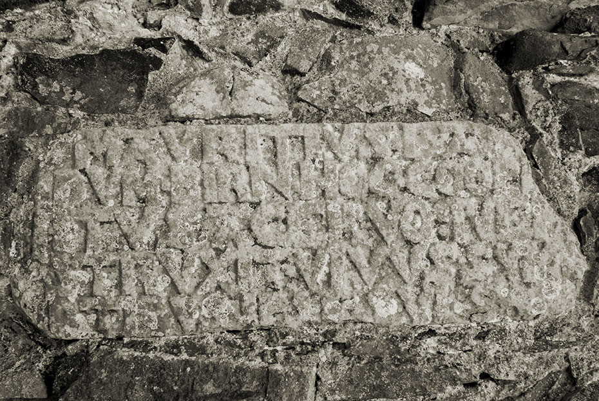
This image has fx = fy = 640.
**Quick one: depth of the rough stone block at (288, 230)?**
0.828 m

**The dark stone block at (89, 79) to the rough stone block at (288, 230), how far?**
0.341 m

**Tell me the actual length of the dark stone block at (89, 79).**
0.190 m

